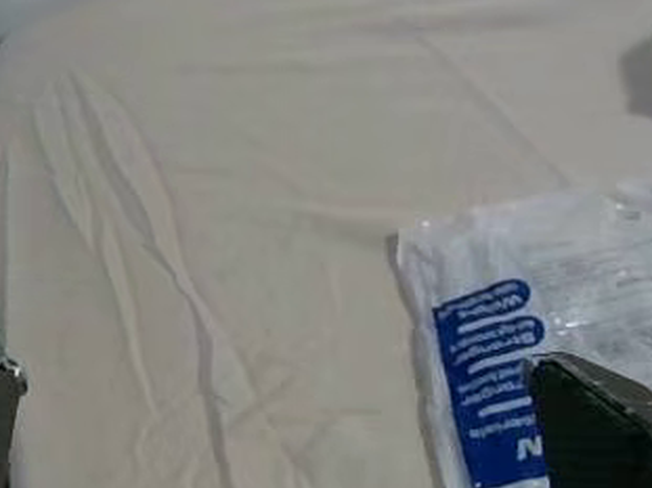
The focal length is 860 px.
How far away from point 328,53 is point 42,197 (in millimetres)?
258

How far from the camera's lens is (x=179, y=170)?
0.644 m

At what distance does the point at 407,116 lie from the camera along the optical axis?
2.097ft

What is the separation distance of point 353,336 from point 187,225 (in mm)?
159

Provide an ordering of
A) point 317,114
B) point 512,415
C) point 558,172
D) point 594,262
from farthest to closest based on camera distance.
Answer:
point 317,114 > point 558,172 > point 594,262 > point 512,415

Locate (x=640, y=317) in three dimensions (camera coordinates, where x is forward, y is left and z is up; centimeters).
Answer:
(47.6, -16.4, -4.0)

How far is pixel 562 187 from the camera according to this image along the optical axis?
1.831 ft

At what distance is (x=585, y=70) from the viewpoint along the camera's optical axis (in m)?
0.635

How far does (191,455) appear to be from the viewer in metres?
0.479

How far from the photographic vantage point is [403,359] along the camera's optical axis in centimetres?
49.8

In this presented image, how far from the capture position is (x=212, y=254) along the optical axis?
581 millimetres

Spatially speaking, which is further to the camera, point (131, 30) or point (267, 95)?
point (131, 30)

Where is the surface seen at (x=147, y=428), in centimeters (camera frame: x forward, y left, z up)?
(49.4, 10.5, -10.9)

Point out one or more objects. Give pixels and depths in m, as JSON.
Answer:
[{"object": "package", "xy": [629, 296], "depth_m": 0.486}]

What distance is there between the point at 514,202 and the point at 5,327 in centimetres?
34.3

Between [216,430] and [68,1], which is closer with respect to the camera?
[216,430]

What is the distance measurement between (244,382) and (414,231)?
146 millimetres

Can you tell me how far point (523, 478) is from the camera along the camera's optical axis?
43.2cm
